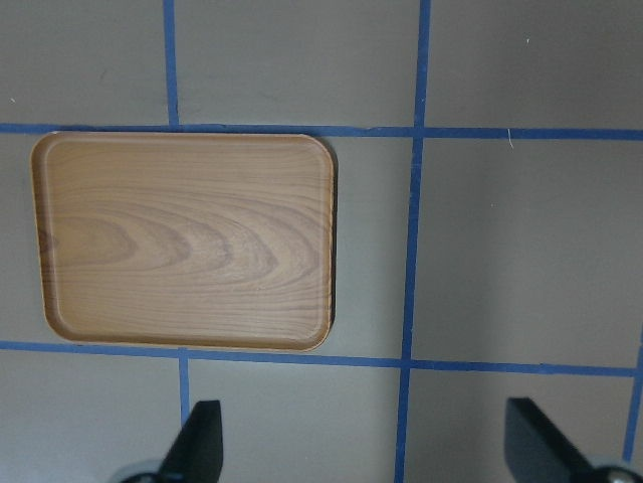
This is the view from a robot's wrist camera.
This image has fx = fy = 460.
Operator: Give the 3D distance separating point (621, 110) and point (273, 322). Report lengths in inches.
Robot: 15.7
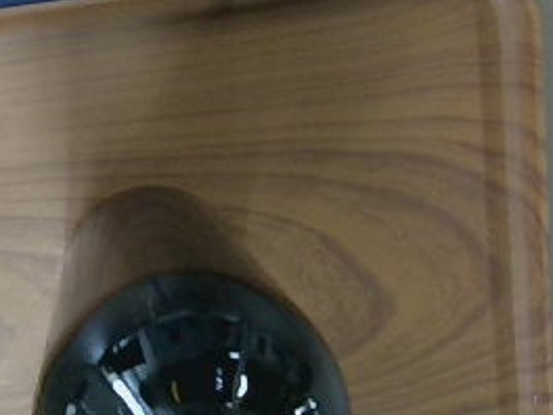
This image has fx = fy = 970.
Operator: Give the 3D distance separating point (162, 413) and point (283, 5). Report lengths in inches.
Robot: 7.8
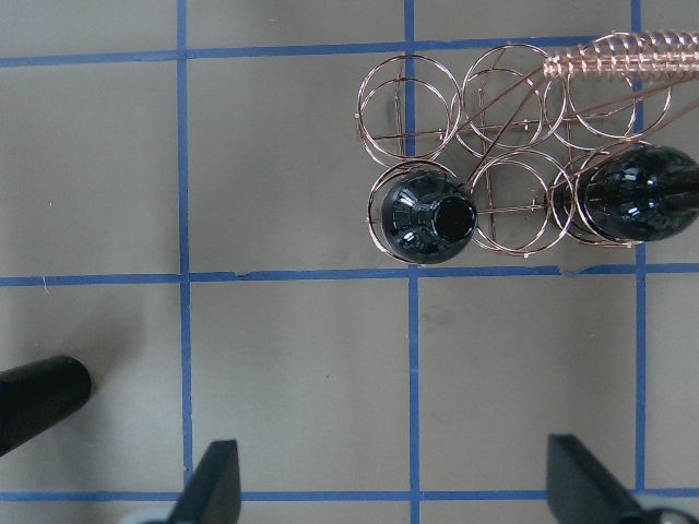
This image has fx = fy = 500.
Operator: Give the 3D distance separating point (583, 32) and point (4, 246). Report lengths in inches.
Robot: 25.9
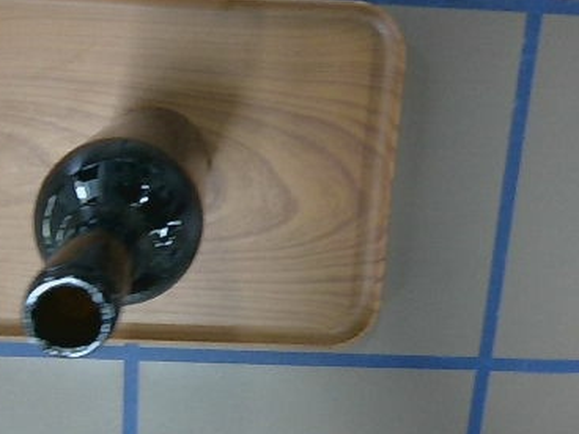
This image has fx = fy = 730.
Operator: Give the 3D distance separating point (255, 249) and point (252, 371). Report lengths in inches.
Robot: 3.5
